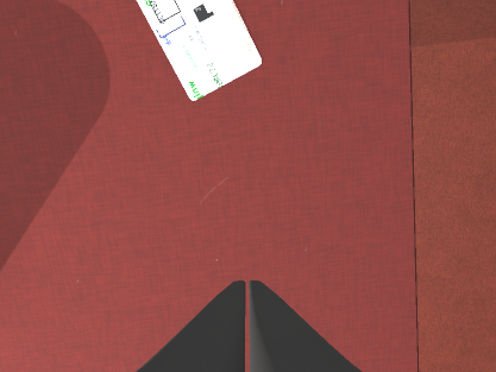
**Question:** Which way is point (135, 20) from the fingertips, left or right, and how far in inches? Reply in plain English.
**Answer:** That's 3 inches to the left.

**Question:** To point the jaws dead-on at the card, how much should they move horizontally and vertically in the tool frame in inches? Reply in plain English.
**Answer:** Adjust 1 inch to the left and 4 inches up.

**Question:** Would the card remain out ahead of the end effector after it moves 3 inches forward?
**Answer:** yes

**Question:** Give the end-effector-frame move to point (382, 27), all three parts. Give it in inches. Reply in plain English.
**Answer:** About 4 inches to the right, 4 inches up and 7 inches forward.

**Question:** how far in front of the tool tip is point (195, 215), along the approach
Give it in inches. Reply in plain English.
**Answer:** 7 inches or so.

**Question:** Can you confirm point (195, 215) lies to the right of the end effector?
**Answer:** no

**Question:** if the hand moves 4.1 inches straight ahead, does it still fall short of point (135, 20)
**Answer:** yes

